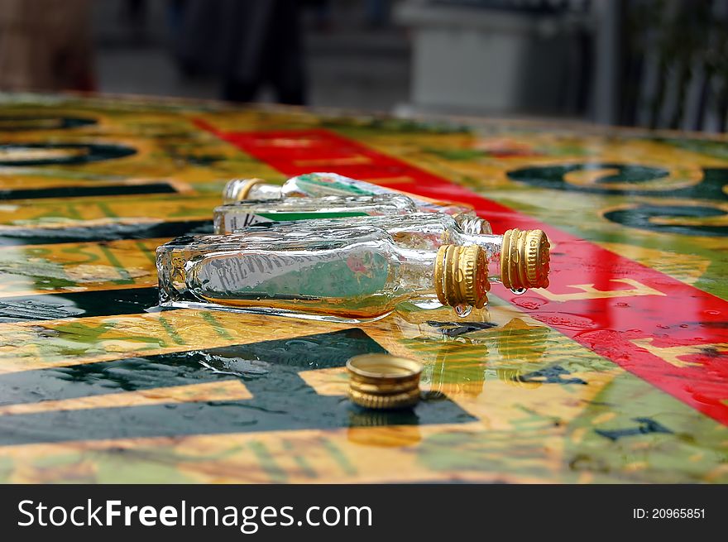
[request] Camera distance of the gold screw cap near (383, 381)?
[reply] 44.4 centimetres.
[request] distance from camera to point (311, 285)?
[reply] 51.5 centimetres.
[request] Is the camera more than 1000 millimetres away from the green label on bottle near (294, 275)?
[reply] No.
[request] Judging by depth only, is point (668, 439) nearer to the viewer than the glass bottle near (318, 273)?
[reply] Yes.
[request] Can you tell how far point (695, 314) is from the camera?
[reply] 53.6 centimetres.
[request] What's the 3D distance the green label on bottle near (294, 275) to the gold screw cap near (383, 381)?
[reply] 7.9 centimetres.
